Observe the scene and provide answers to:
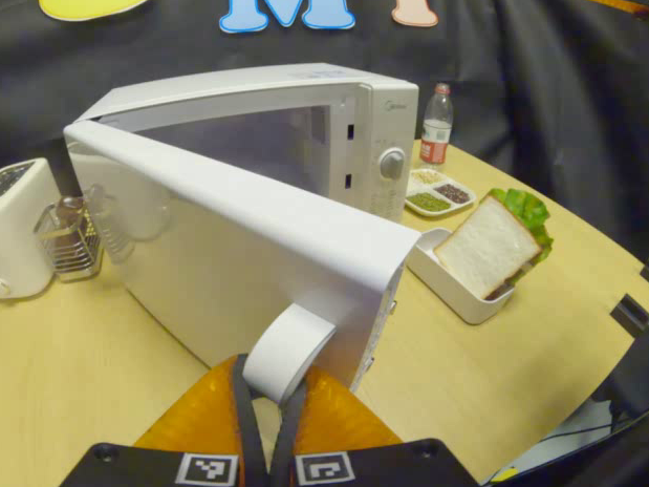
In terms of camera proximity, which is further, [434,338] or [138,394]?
[434,338]

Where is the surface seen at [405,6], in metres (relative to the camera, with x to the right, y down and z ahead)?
(0.275, -0.744, 0.714)

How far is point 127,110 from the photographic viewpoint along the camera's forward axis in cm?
28.8

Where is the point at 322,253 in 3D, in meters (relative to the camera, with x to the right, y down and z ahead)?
(-0.001, 0.004, 0.113)

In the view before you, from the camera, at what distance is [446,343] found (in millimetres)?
376

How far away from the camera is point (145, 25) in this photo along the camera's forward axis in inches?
19.42

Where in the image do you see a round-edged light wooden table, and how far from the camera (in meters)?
[31, 375], 0.260 meters

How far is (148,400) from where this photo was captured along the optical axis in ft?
0.93

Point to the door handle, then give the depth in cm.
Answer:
[288,351], 12.0 cm

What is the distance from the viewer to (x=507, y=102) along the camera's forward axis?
0.96 m

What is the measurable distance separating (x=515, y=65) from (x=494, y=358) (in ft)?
3.33

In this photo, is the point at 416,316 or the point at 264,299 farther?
the point at 416,316

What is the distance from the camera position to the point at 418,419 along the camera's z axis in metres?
0.29

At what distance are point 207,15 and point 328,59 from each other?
336 millimetres

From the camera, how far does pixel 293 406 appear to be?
106 mm

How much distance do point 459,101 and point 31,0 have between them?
1.21 metres

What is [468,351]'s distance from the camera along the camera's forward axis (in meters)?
0.37

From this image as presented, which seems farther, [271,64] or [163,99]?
[271,64]

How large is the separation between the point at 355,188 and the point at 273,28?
52.4cm
